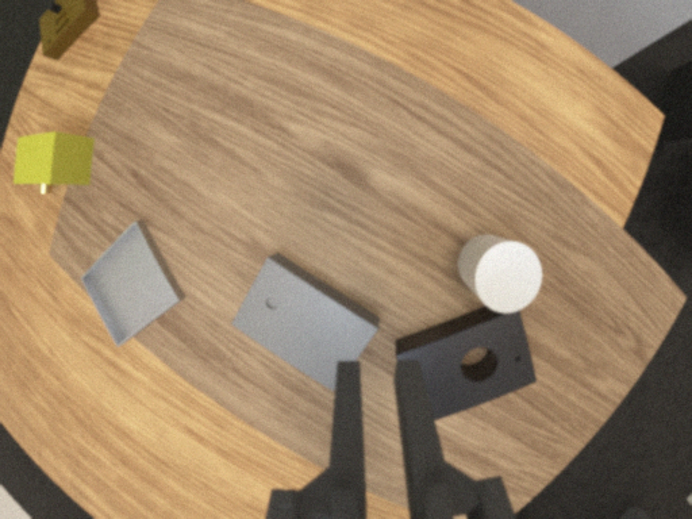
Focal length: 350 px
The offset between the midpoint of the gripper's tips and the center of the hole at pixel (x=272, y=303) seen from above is 8.9 centimeters.
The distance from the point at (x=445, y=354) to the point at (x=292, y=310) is 12.2 centimeters.
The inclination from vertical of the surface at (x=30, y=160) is 90°.
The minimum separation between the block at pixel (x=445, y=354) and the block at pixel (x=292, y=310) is 2.1 centimeters.
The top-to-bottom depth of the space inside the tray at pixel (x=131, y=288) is 1.1 centimeters.
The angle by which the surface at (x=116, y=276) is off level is 0°.
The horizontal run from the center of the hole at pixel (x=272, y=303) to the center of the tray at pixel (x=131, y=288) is 17.0 centimeters.
